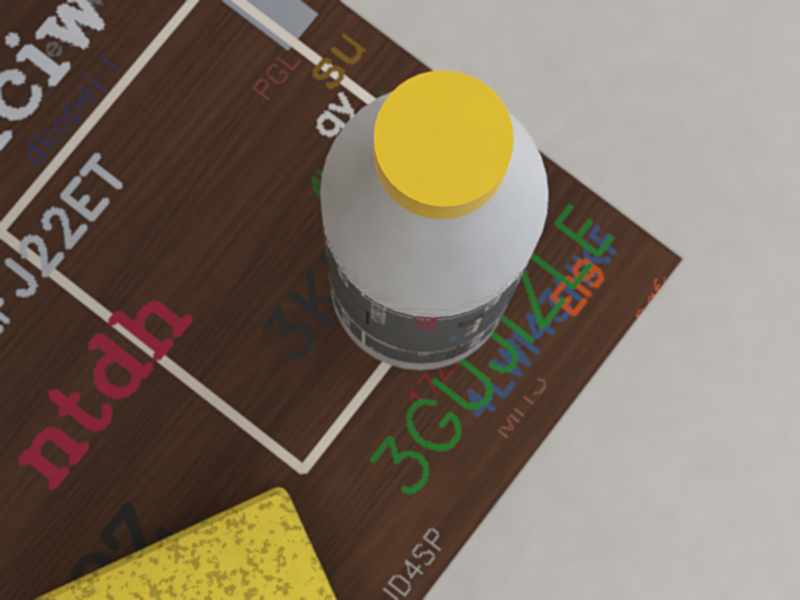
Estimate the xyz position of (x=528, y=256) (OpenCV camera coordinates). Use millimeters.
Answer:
(31, -11, 419)

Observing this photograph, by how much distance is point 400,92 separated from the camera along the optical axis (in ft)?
1.219

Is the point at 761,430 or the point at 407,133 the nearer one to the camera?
the point at 407,133

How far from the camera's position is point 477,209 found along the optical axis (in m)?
0.381

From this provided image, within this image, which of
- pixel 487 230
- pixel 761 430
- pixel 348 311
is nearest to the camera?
pixel 487 230

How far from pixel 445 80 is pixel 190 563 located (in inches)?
7.36

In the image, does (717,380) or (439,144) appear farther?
(717,380)

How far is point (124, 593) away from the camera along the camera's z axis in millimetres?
493

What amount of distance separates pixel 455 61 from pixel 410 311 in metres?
1.048

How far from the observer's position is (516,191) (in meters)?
0.400

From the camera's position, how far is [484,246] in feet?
1.315

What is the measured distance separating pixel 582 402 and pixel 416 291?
1011 mm

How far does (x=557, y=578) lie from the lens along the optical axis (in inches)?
54.50

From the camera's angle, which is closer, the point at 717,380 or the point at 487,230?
the point at 487,230

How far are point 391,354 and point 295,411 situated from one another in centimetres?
4.0

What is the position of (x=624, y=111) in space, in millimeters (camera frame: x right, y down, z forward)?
(188, -158, 1451)

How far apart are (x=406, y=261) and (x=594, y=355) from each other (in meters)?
0.148

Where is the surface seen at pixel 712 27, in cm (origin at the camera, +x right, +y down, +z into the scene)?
(26.4, -23.0, 146.5)

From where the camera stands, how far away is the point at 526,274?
54.0cm

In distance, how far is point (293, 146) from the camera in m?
0.545

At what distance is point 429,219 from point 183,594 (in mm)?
162

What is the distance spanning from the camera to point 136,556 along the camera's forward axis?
49.6 centimetres

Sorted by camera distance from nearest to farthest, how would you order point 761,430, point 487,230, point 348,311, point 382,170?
point 382,170, point 487,230, point 348,311, point 761,430
